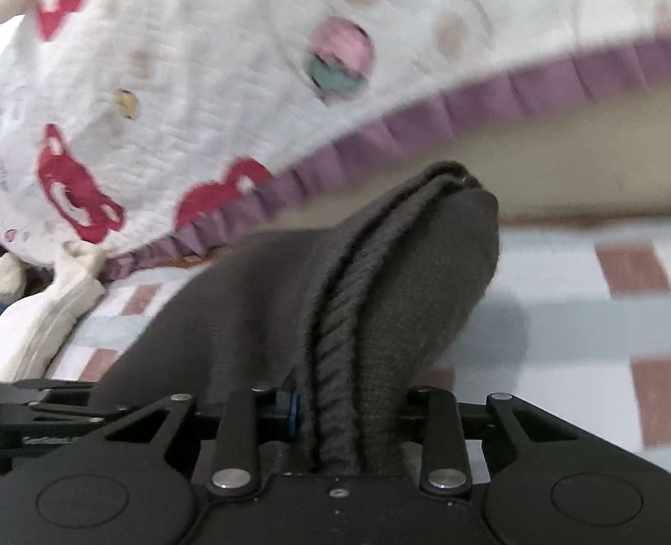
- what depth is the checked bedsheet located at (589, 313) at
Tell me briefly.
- Depth: 24.5 centimeters.
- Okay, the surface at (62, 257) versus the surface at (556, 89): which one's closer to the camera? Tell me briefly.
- The surface at (556, 89), it seems.
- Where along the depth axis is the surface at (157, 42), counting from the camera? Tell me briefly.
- The depth is 32.4 centimeters.
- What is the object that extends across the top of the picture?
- It is a white printed cloth, resembling a quilt, with a ruffled purple border.
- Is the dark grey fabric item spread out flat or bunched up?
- Bunched up
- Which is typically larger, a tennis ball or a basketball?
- A basketball is typically larger than a tennis ball.
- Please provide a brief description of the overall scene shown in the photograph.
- A black gripper is positioned around a dark grey knitted fabric item that rests on a checked surface. Behind it is a white printed cloth with a purple ruffled edge, and a pale cloth item lies at the left.
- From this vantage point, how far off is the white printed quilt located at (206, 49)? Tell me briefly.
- Roughly 32.1 centimeters.
